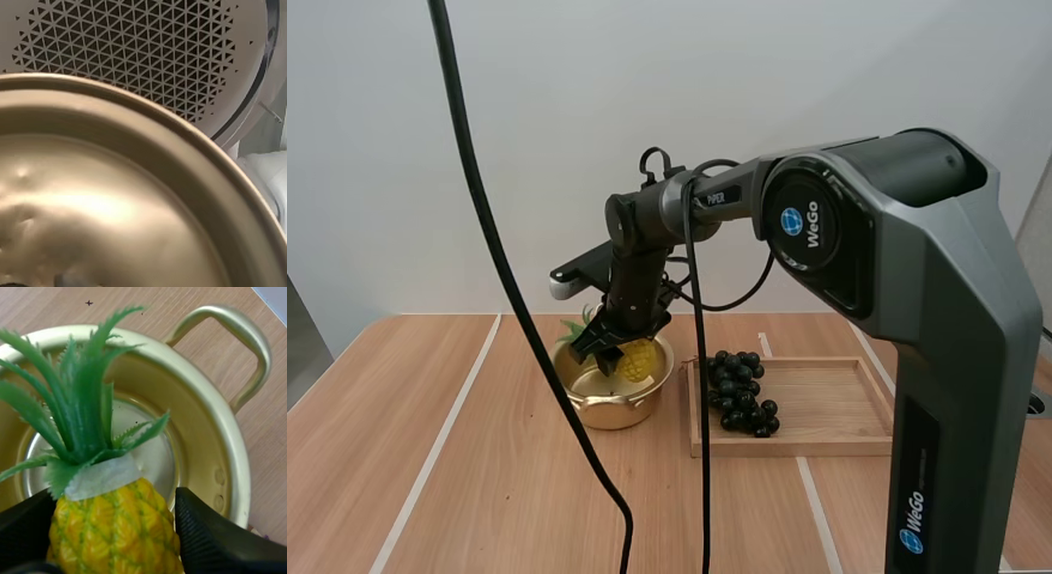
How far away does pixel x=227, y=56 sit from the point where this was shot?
4 feet.
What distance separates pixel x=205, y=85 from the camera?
4 feet.
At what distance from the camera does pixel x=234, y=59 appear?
4 feet.
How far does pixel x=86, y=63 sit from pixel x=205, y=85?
1 foot.
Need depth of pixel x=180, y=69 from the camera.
4 feet.
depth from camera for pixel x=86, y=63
4 feet.
